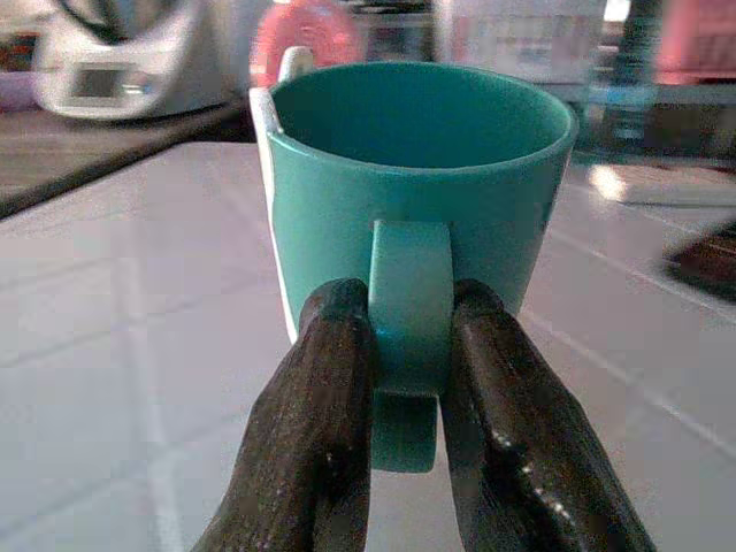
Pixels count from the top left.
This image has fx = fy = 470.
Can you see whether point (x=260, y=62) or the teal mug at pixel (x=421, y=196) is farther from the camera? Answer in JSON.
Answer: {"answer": "point (x=260, y=62)"}
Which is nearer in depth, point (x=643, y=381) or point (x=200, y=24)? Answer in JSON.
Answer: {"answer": "point (x=643, y=381)"}
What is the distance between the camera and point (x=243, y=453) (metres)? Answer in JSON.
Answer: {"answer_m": 0.06}
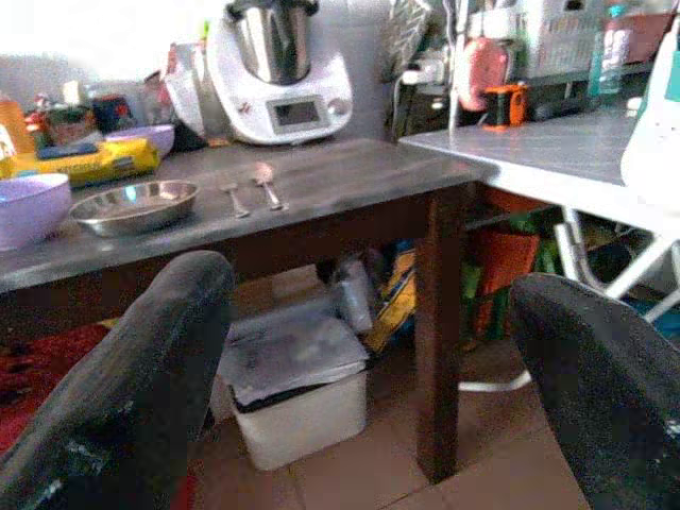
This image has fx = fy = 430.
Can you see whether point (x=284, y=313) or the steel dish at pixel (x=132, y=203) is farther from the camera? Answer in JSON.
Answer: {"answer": "point (x=284, y=313)"}
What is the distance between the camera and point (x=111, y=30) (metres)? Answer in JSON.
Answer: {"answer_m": 0.95}
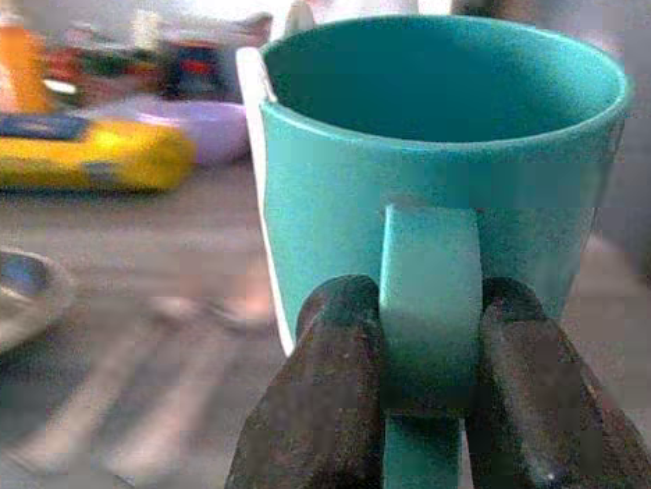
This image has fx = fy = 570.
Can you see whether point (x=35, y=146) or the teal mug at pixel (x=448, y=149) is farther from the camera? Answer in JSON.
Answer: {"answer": "point (x=35, y=146)"}
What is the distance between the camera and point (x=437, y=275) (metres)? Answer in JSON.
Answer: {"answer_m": 0.08}
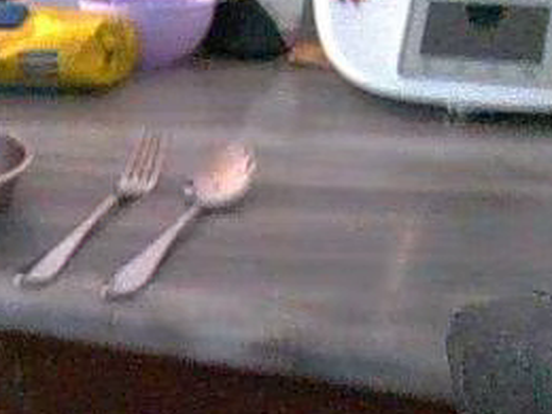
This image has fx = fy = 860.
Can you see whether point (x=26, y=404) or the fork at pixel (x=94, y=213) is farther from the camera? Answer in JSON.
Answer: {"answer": "fork at pixel (x=94, y=213)"}
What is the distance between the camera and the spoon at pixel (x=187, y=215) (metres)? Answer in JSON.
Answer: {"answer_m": 0.45}
